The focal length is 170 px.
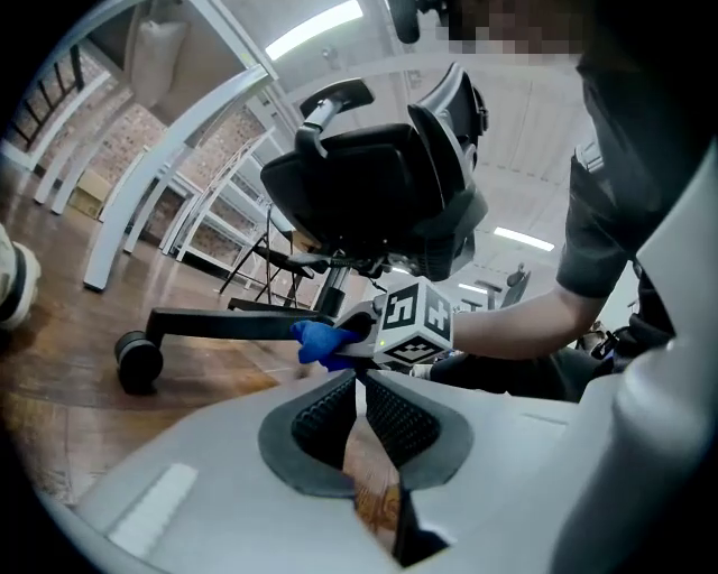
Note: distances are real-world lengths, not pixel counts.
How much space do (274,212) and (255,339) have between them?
3.973 ft

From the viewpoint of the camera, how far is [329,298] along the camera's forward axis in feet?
1.353

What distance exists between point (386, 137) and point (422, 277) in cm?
22.4

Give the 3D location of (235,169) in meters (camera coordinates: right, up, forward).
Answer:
(-1.412, 1.341, 1.450)

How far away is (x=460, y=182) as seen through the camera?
9.01 inches

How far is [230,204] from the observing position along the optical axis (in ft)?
6.535

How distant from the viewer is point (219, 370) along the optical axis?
243mm

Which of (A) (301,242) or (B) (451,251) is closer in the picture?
(B) (451,251)

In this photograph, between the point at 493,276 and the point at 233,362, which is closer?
the point at 233,362

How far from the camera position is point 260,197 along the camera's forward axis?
80.61 inches

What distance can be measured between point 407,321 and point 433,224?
0.615ft

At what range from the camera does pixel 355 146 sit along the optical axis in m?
0.236

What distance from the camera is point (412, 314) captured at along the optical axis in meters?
0.167

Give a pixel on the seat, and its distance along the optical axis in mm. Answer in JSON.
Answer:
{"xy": [359, 185], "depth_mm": 279}

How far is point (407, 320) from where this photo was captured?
16.8cm

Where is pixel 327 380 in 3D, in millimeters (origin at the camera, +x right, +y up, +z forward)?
(-18, -53, 87)

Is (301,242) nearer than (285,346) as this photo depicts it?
No

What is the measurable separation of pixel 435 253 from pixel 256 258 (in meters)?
2.550
